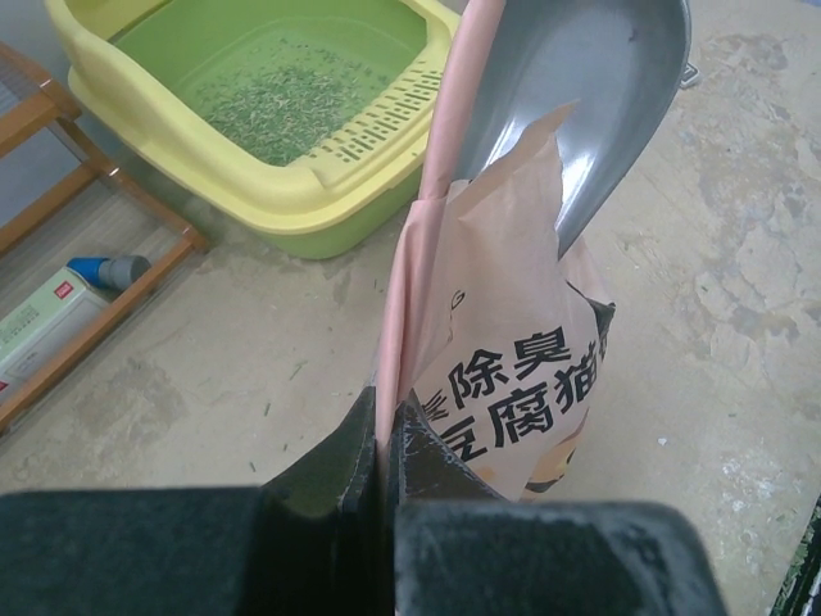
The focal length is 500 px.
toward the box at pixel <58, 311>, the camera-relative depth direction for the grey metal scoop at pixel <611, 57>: farther
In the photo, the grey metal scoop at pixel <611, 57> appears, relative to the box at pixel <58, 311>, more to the right.
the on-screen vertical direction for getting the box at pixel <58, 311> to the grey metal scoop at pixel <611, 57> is up
